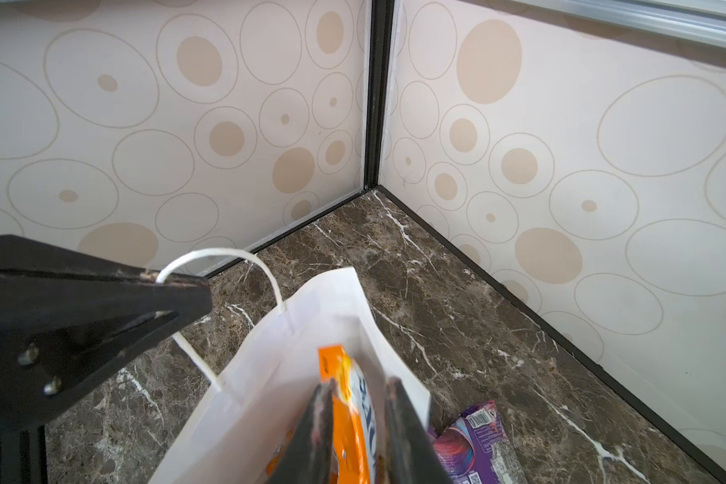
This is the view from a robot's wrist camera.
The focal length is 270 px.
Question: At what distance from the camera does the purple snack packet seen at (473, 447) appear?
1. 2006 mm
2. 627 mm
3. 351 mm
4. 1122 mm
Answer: 3

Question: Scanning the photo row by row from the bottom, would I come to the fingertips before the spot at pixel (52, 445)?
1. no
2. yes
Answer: 1

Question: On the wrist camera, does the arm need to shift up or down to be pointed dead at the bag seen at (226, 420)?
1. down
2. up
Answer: 1

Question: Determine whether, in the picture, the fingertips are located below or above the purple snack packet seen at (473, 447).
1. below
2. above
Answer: 2

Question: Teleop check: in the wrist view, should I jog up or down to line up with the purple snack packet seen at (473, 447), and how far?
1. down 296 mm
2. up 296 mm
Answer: 1

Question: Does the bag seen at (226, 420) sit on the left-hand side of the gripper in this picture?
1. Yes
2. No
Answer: 1

